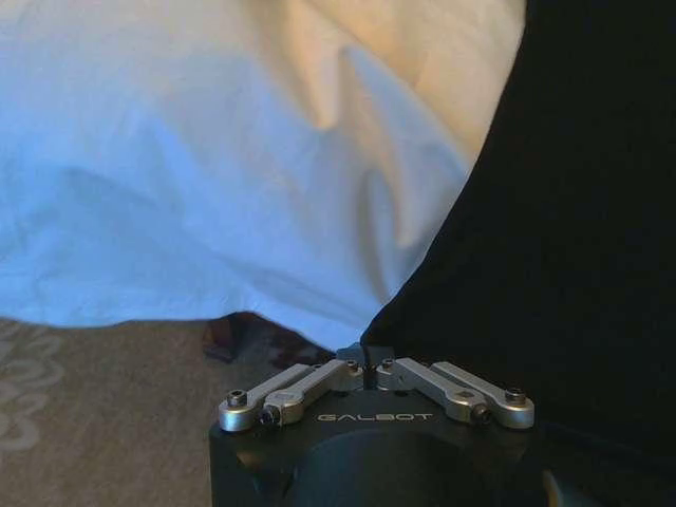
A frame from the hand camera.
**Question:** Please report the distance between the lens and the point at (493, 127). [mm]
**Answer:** 266 millimetres

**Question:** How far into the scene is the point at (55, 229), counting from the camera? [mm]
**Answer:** 232 millimetres

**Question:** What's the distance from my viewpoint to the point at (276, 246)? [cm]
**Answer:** 23.8 centimetres

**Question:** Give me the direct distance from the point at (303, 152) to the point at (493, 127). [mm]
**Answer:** 129 millimetres

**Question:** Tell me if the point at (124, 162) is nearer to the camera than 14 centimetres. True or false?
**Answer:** false

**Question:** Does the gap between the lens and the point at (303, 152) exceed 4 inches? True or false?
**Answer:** true

